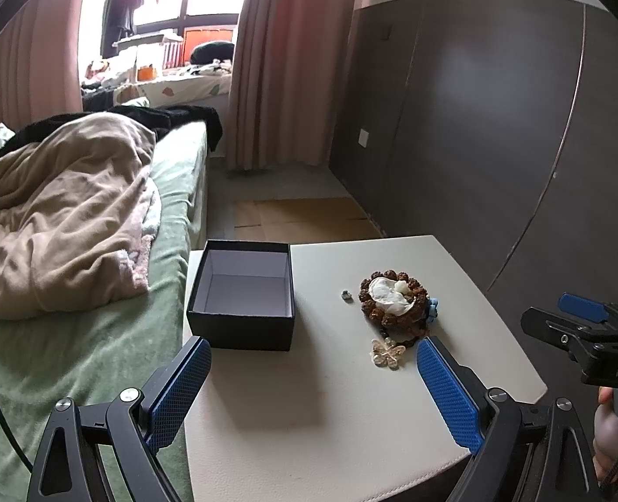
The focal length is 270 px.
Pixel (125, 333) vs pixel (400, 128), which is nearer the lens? pixel (125, 333)
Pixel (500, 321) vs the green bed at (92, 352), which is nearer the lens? green bed at (92, 352)
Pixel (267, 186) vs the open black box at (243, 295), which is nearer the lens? open black box at (243, 295)
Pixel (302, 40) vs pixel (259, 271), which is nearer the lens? pixel (259, 271)
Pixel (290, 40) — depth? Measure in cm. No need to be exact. 117
